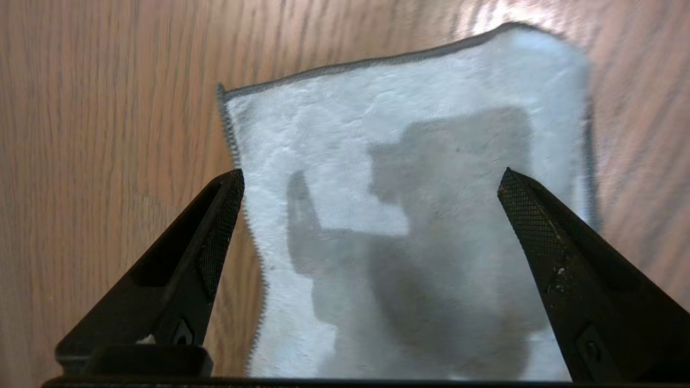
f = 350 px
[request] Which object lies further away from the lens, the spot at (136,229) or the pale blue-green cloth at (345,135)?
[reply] spot at (136,229)
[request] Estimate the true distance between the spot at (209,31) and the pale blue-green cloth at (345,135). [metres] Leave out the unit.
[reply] 0.096
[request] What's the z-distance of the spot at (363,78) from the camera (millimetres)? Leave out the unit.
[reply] 167
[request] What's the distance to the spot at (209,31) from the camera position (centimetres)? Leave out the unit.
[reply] 18.7
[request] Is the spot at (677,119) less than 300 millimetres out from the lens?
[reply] yes
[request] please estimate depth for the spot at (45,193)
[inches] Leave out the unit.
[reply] 10.1
